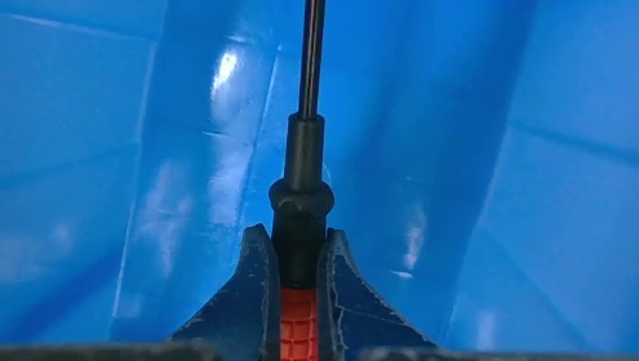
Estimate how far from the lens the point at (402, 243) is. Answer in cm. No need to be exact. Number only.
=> 21
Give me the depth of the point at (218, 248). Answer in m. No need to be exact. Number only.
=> 0.21
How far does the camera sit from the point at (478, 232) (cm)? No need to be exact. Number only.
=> 21
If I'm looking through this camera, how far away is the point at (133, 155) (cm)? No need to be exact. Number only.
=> 20
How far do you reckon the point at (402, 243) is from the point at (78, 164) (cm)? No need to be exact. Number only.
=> 12
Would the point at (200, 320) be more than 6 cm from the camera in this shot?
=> yes
